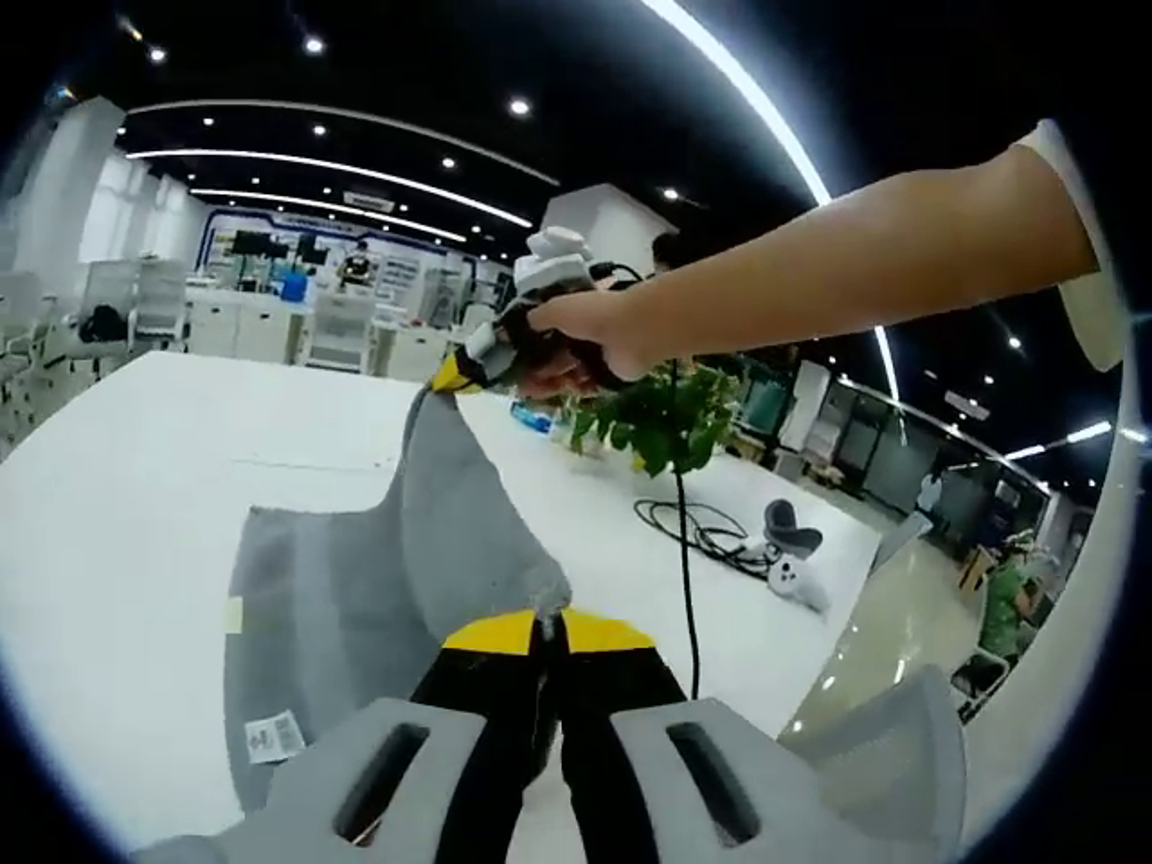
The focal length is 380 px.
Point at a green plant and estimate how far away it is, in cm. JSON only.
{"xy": [674, 427], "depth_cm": 75.1}
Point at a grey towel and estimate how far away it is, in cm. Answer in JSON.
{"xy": [353, 594], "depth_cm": 29.3}
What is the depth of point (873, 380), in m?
4.823
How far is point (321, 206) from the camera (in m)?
4.545
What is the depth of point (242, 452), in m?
0.410
